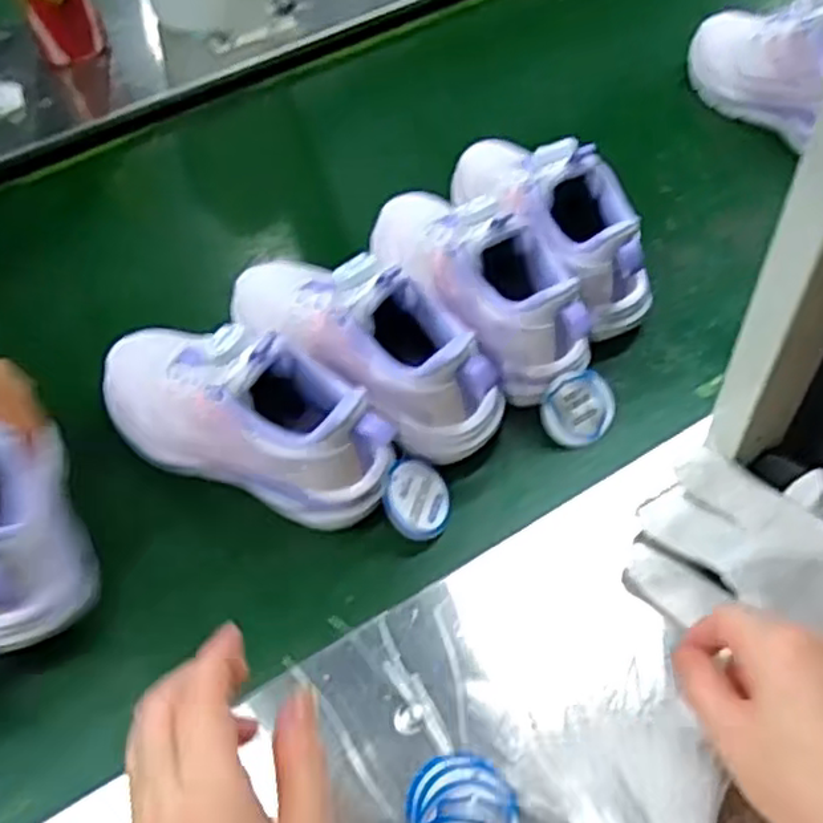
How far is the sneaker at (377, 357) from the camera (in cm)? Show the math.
Opposite edges: (250, 267), (485, 444)
Actual span parallel to the image plane ≈ 19.7 cm
Span in the image = √((485 − 250)² + (444 − 267)²) = 294 px
Focal length ≈ 810 px
Distance from the camera = focal length × actual span ÷ span in the image = 810 × 19.7 ÷ 294 = 54.3 cm
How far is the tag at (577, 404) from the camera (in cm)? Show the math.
Opposite edges: (576, 372), (576, 448)
Actual span parallel to the image plane ≈ 5.1 cm
Span in the image = 448 − 372 = 76 px
Distance from the camera = focal length × actual span ÷ span in the image = 810 × 5.1 ÷ 76 = 54.4 cm
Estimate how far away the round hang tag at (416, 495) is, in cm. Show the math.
Opposite edges: (417, 459), (417, 542)
Actual span parallel to the image plane ≈ 5.2 cm
Span in the image = 542 − 459 = 83 px
Distance from the camera = focal length × actual span ÷ span in the image = 810 × 5.2 ÷ 83 = 50.7 cm
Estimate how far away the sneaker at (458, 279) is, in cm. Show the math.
Opposite edges: (406, 192), (573, 371)
Actual span parallel to the image plane ≈ 17.3 cm
Span in the image = √((573 − 406)² + (371 − 192)²) = 245 px
Distance from the camera = focal length × actual span ÷ span in the image = 810 × 17.3 ÷ 245 = 57.2 cm
